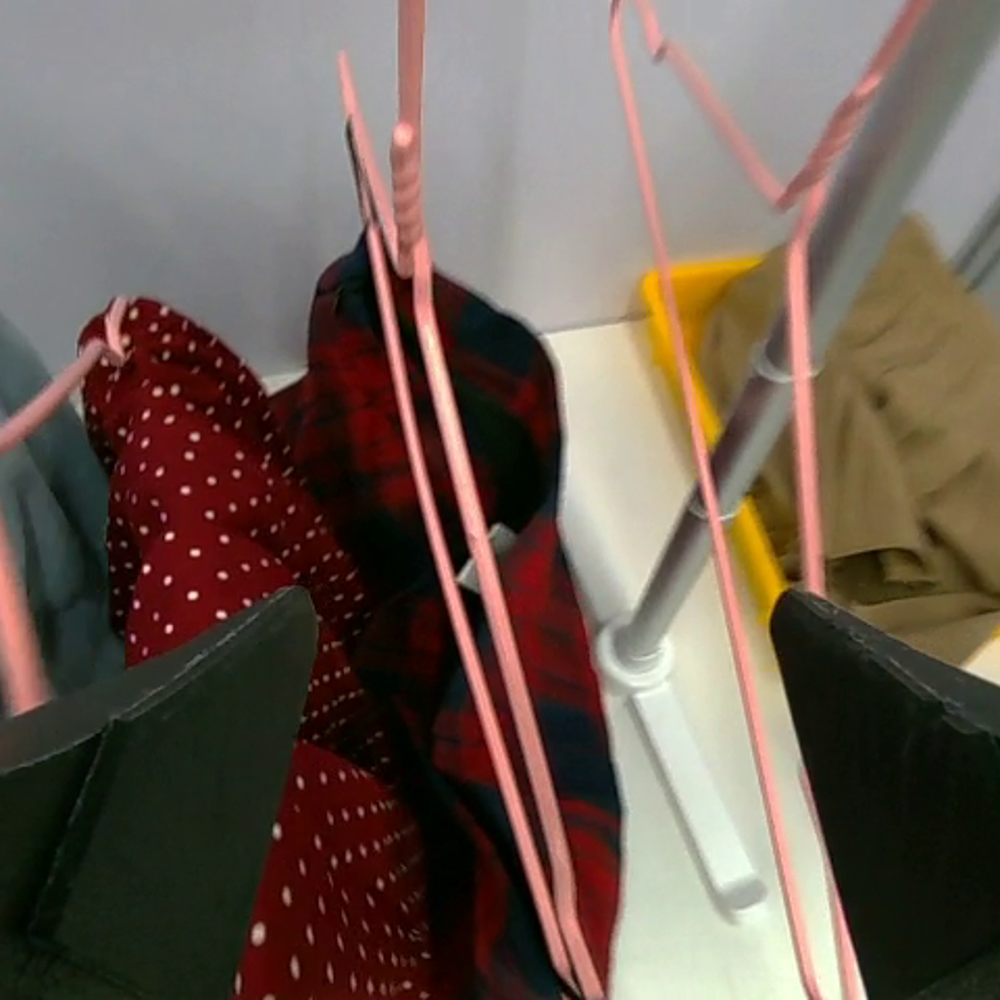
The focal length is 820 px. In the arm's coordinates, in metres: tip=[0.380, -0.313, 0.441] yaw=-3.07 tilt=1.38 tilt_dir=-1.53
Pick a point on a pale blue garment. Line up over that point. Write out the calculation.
Pale blue garment: pixel (51, 488)
Where the gripper would land: (499, 778)
Offset right in the picture ≈ -0.200 m
Offset up in the picture ≈ 0.124 m
Picture right, in the arm's axes = (cos(yaw), sin(yaw)) = (cos(-3.07), sin(-3.07)) = (-0.997, -0.072)
Picture up, in the arm's axes = (-sin(yaw), cos(yaw)) = (0.072, -0.997)
Move = offset right · picture right + offset up · picture up = -0.200 · (-0.997, -0.072) + 0.124 · (0.072, -0.997) = (0.208, -0.109) m
New position = tip + move = (0.380, -0.313) + (0.208, -0.109) = (0.588, -0.422) m
Length of the move = √(0.208² + (-0.109)²) = 0.235 m
Lined up before moving (within 0.02 m)? 0.235 ≥ 0.02, so no
